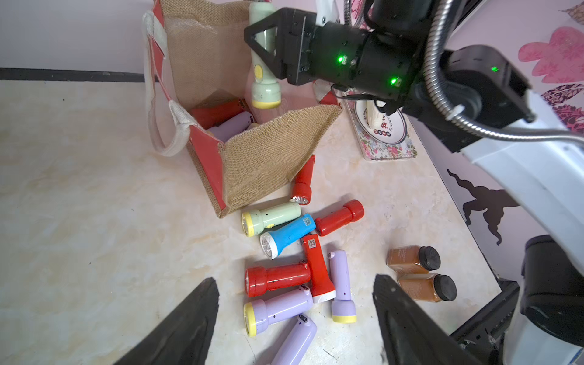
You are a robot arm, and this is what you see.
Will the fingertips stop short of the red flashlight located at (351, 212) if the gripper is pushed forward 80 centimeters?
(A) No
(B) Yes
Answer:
A
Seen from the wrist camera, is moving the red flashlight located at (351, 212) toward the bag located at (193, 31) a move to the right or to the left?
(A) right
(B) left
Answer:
B
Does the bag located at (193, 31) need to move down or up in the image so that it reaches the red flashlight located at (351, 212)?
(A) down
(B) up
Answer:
A
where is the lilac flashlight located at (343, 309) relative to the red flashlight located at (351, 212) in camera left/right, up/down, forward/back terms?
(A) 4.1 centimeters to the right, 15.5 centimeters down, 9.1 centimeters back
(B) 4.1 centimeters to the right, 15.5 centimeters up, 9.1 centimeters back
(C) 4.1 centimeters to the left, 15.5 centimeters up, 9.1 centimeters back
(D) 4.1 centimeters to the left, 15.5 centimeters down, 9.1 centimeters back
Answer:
D
